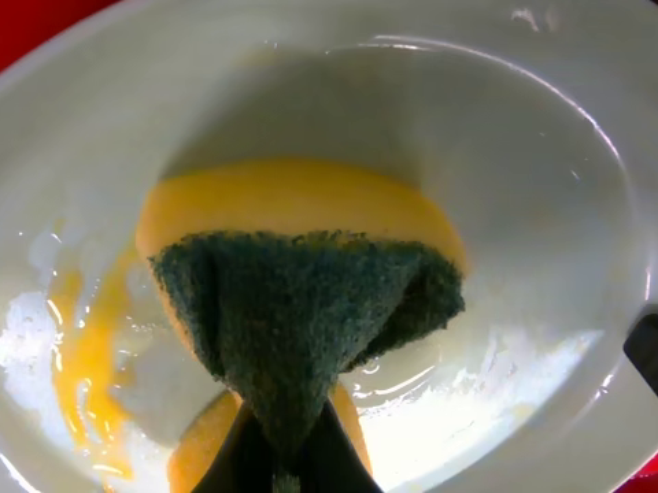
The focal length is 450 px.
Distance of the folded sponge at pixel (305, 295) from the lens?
Around 72 mm.

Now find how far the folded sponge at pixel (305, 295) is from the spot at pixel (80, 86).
They're about 49 mm apart.

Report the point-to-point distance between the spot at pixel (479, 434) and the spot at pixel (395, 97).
roughly 111 mm

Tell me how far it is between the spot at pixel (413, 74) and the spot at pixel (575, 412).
It's about 120 mm.

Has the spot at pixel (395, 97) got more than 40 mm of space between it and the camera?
yep

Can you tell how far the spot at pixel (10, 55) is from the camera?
Maybe 65 mm.

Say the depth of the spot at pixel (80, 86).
That's 68 mm.

